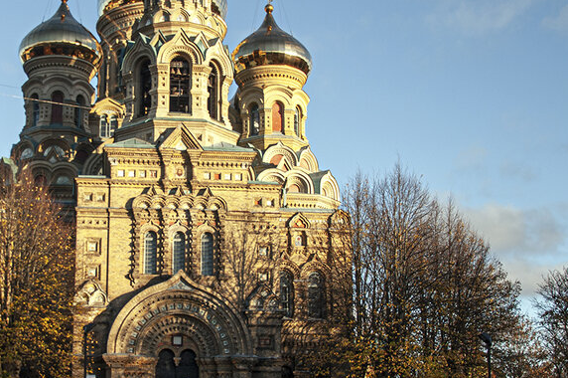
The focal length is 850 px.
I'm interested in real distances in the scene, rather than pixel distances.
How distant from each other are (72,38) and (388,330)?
25.5 metres

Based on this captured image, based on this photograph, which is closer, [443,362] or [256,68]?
[443,362]

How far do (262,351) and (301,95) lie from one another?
55.5 feet

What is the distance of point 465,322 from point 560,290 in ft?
12.9

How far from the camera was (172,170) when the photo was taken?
3452 cm

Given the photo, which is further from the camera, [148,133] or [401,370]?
[148,133]

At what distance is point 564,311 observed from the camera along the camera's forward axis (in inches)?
1138

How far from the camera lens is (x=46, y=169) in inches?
1651

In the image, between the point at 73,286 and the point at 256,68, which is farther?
the point at 256,68

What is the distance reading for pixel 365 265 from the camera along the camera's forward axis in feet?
102

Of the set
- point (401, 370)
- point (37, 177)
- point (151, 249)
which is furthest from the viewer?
point (37, 177)

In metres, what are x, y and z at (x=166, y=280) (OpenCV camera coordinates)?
(-4.55, 3.52, 32.59)

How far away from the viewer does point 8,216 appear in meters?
28.7

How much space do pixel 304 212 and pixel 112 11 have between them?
15495mm

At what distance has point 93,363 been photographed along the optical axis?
31715 millimetres

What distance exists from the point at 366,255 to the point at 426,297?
2700 mm

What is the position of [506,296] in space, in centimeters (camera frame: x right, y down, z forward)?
(787, 388, 3161)

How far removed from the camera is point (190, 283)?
32371mm

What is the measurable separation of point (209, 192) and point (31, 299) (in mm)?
9796

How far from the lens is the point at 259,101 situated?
44.8m

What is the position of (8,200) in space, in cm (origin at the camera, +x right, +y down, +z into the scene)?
(-978, 38, 2930)

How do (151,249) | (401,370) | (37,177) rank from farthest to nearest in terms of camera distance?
1. (37,177)
2. (151,249)
3. (401,370)

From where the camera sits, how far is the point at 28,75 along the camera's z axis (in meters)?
46.0
